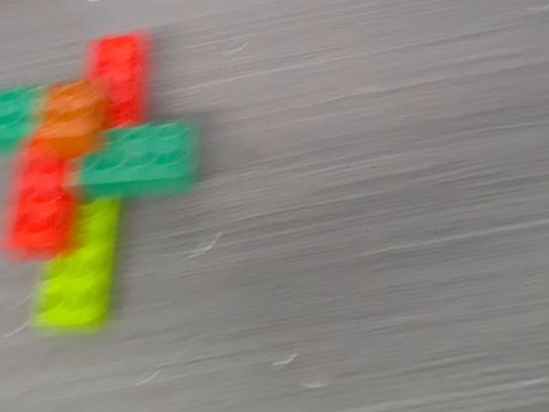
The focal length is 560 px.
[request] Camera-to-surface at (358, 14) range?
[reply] 388mm
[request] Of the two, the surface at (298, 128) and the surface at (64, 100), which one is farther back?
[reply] the surface at (298, 128)
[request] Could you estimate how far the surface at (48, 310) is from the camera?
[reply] 285mm
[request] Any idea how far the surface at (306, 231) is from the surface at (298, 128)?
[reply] 65mm
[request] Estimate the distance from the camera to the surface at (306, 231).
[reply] 318mm
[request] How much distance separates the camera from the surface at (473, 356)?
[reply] 284mm
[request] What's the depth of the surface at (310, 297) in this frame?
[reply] 301mm
